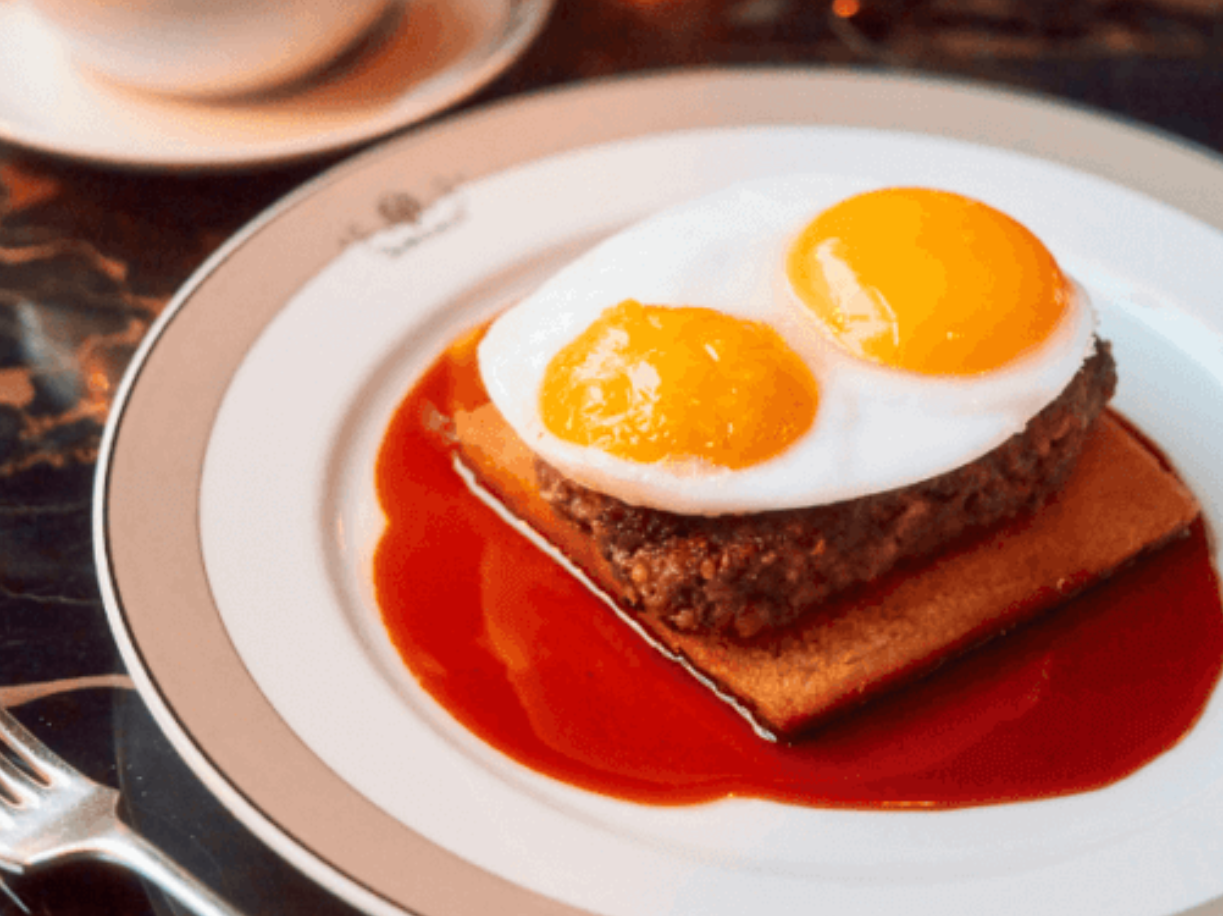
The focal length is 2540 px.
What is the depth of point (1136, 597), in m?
0.447
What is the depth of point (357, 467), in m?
0.464
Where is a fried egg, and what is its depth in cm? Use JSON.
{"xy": [787, 345], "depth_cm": 44.6}
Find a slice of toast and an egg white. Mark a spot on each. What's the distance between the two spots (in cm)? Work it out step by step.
Slice of toast: at (892, 607), depth ≈ 43.8 cm
Egg white: at (757, 291), depth ≈ 45.6 cm
Gap across the image ≈ 5.8 cm
Depth gap = 45.6 - 43.8 = 1.8 cm
Total distance = sqrt(gap across the image^2 + depth gap^2) = sqrt(5.8^2 + 1.8^2) = 6.1 cm
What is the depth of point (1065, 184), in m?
0.524
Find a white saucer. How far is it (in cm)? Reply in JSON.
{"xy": [220, 135], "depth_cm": 55.7}
